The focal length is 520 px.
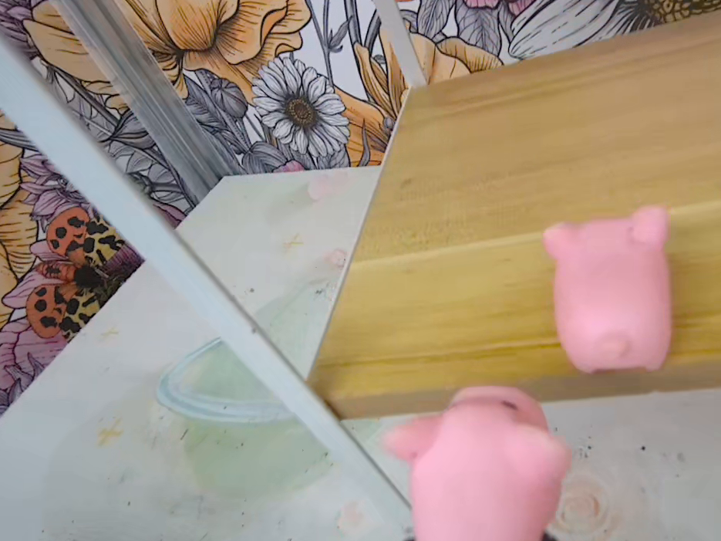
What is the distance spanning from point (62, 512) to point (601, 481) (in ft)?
1.28

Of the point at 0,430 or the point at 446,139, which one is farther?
the point at 0,430

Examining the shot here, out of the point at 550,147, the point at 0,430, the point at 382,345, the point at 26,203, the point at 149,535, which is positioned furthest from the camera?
the point at 26,203

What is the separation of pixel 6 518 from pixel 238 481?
202 mm

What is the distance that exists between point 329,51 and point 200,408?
0.35 m

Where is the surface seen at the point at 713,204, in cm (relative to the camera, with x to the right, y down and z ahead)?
(11.4, -2.0, 14.7)

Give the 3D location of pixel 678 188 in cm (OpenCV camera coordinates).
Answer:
(10.9, -2.6, 15.9)

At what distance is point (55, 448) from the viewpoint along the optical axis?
0.50 meters

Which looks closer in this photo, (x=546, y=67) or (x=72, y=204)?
(x=546, y=67)

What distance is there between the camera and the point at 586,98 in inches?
8.68

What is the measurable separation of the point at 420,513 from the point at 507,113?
0.20 m

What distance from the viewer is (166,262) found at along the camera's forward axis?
0.14 meters

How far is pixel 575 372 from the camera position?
133 mm

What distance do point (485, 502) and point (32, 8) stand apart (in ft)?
2.37

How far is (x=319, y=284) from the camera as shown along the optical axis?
49.7 cm

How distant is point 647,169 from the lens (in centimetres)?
17.2

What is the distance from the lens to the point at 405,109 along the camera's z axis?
287mm

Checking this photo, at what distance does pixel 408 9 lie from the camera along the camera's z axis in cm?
49.3

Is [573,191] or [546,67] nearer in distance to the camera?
[573,191]

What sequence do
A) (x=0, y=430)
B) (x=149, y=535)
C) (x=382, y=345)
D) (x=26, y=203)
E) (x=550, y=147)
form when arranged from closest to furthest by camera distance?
(x=382, y=345) < (x=550, y=147) < (x=149, y=535) < (x=0, y=430) < (x=26, y=203)

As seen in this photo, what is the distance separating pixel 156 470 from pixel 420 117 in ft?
1.03

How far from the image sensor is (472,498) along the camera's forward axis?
83 millimetres

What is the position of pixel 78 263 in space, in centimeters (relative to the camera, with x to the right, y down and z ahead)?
(-30.6, -0.8, 68.3)
